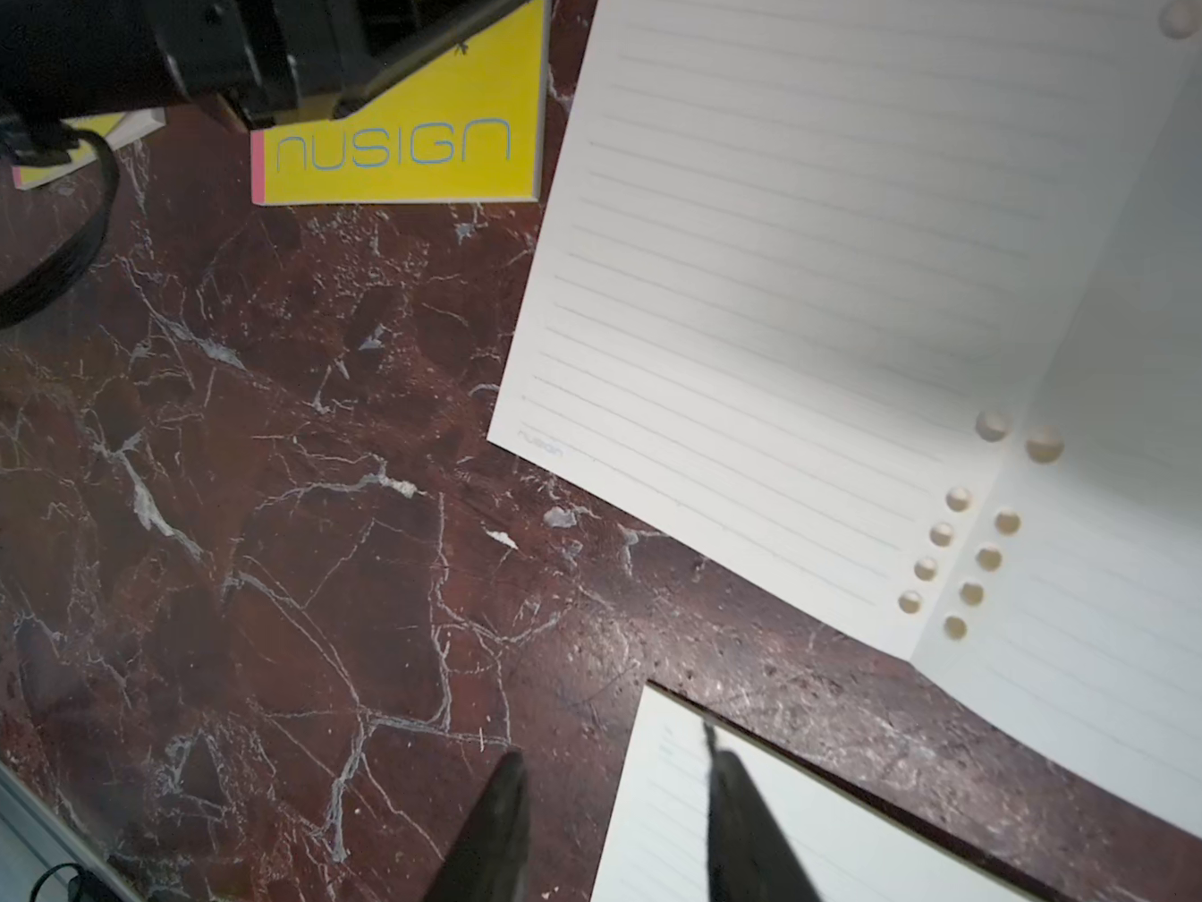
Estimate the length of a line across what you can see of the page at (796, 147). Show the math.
Actual size ≈ 14.9 cm
Edges: (589, 46), (1082, 286)
Size in pixels = √((1082 - 589)² + (286 - 46)²) = 548 px
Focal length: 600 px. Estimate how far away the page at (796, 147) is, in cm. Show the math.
Depth = focal length · actual size / size in pixels = 600 · 14.9 / 548 = 16.3 cm
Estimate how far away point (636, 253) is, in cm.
18.9
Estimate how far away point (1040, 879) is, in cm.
15.7
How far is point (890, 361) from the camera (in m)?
0.158
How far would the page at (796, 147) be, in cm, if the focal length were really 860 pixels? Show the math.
Depth = focal length · actual size / size in pixels = 860 · 14.9 / 548 = 23.4 cm
